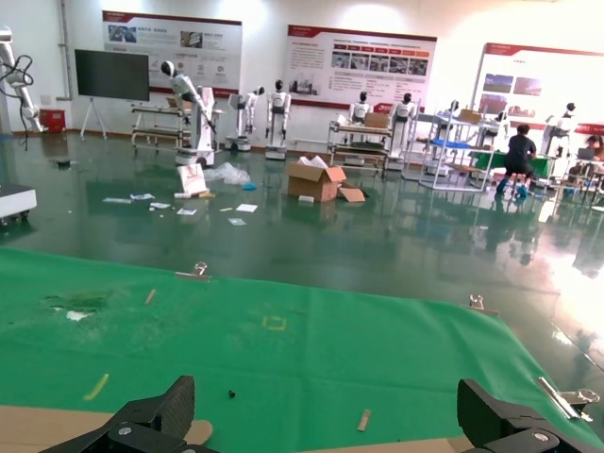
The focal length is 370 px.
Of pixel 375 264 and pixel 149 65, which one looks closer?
pixel 375 264

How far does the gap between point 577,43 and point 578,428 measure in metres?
7.011

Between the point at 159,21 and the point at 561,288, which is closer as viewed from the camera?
the point at 561,288

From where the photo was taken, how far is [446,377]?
0.540 meters

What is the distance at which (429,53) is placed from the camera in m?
5.971

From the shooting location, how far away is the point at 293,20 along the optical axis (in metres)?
6.228

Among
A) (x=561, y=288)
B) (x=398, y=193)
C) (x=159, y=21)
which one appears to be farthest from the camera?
(x=159, y=21)

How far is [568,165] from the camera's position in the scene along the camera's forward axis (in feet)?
17.534

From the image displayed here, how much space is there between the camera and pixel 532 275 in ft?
10.847

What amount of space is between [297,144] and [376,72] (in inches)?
72.06

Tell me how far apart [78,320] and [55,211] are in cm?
321.9

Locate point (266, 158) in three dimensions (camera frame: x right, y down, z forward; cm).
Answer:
(-71.1, -134.8, 703.8)

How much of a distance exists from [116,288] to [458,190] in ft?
19.488

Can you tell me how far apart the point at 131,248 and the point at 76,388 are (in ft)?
8.165

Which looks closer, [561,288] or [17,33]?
[561,288]

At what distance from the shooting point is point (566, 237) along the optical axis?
425.3 cm

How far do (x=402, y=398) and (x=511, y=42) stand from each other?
679.3 centimetres

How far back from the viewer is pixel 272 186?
5133 millimetres

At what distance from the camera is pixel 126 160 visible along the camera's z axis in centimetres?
562.6

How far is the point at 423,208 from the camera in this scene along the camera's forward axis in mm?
4907

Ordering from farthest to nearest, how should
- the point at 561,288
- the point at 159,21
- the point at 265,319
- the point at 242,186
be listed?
1. the point at 159,21
2. the point at 242,186
3. the point at 561,288
4. the point at 265,319

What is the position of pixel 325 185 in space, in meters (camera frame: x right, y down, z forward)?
(0.238, -0.492, 4.186)

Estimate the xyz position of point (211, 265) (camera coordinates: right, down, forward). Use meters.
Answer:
(-0.662, 0.263, 2.660)
